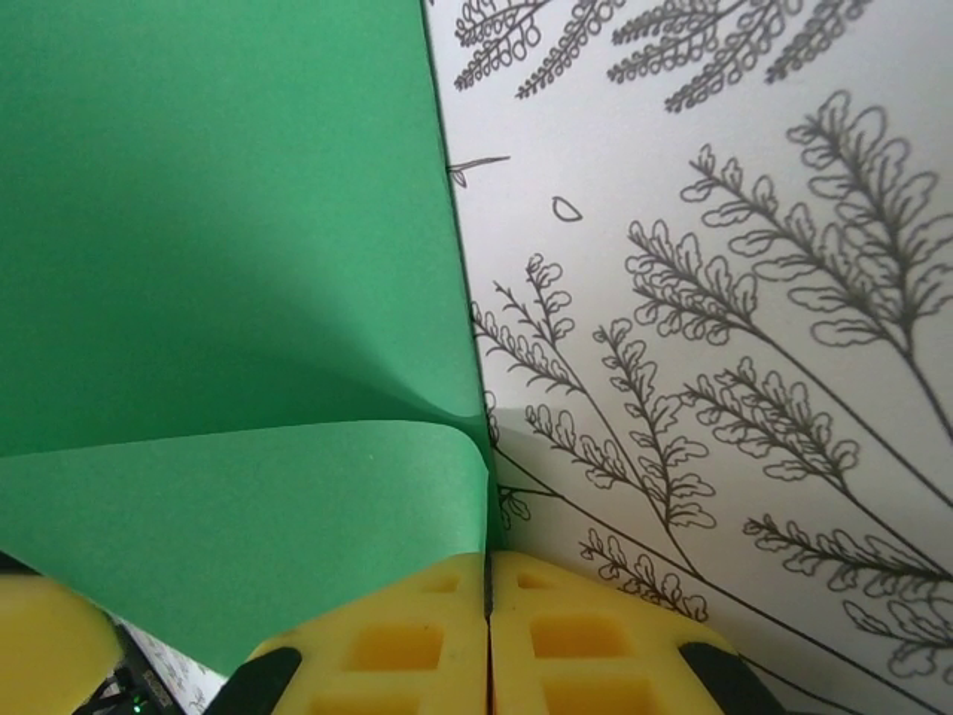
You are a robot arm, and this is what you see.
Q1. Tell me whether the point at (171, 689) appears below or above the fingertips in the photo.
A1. The point at (171, 689) appears below the fingertips in the photo.

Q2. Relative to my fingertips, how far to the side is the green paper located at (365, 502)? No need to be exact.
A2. My estimate is 0.02 meters to the left.

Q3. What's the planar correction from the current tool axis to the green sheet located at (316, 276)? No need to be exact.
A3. It's 0.03 meters to the left and 0.04 meters up in the gripper's frame.

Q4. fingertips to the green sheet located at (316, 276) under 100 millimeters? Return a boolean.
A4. True

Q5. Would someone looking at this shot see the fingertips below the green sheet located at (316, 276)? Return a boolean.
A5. True.

